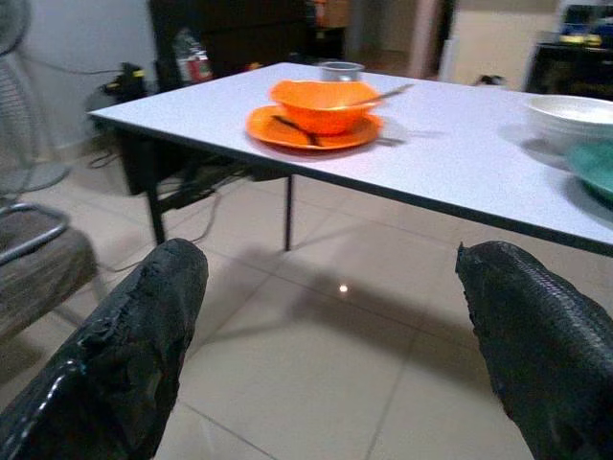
- By how much does the camera's distance to the surface at 33,278 exceed its distance to the surface at 151,379? Answer in centimeters. No need to be exact. Say it as you would aloud.
- sixty-nine centimetres
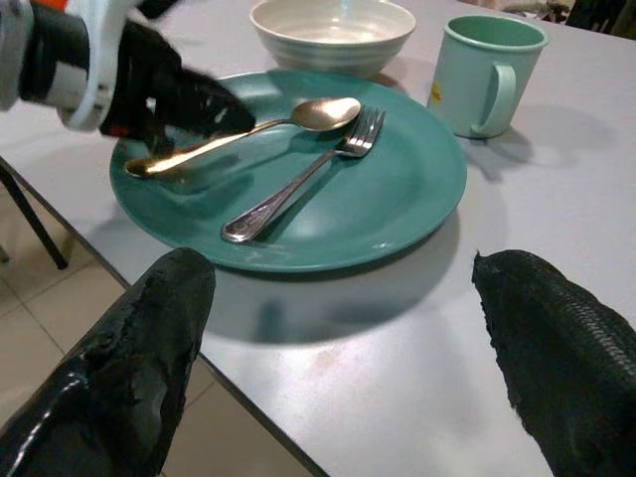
- By how much does the camera's distance to the surface at 399,86 exceed its distance to the surface at 496,216? Answer in centimeters. No need to be exact. Say it as you would aloud.
- fourteen centimetres
